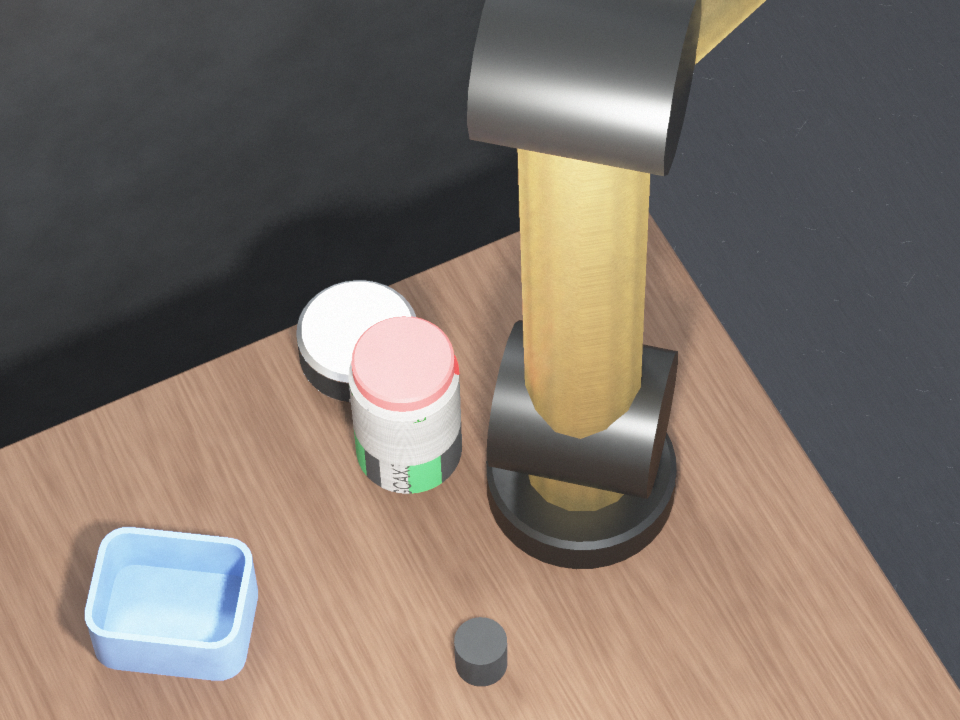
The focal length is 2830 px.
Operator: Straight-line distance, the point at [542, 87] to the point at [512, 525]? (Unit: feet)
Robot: 1.6 feet.
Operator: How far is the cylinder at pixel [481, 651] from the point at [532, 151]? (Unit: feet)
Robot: 1.4 feet.
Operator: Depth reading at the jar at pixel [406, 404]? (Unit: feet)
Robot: 6.0 feet.
